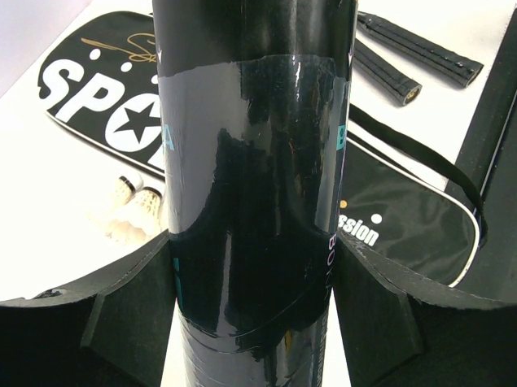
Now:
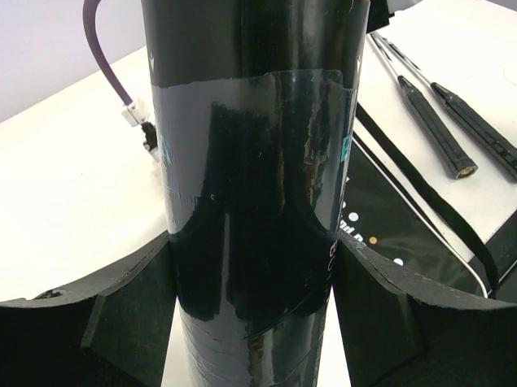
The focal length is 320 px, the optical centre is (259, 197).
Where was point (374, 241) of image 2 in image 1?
[345, 204]
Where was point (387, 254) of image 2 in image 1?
[362, 212]
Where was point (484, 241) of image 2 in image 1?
[453, 161]
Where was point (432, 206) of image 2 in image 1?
[390, 143]
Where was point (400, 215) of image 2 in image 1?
[362, 166]
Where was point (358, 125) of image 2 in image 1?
hidden
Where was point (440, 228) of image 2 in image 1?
[405, 164]
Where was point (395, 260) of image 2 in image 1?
[372, 217]
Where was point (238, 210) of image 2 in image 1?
moved
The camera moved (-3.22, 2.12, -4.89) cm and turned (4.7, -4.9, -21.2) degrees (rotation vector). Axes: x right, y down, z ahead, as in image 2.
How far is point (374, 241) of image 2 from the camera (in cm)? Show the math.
Same point in image 1: (345, 204)
Lens distortion: small
Corrected for the turn = (345, 204) rotated by (-4.7, 4.9, 21.2) degrees = (362, 267)
Parallax in y = 267 - 241 = 26 px
Pixels from centre = 267 - 197 = 70 px
Depth = (focal length * move down - pixels from centre * move ahead) / parallax = (320 * 2.12 - 70 * (-4.89)) / 26 = (678.4 - (-342.3)) / 26 = 1020.7 / 26 = 39.3 cm
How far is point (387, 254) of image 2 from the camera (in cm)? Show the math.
Same point in image 1: (362, 212)
Lens distortion: small
Corrected for the turn = (362, 212) rotated by (-4.7, 4.9, 21.2) degrees = (376, 282)
Parallax in y = 282 - 254 = 28 px
Pixels from centre = 282 - 197 = 85 px
Depth = (focal length * move down - pixels from centre * move ahead) / parallax = (320 * 2.12 - 85 * (-4.89)) / 28 = (678.4 - (-415.65)) / 28 = 1094.05 / 28 = 39.1 cm
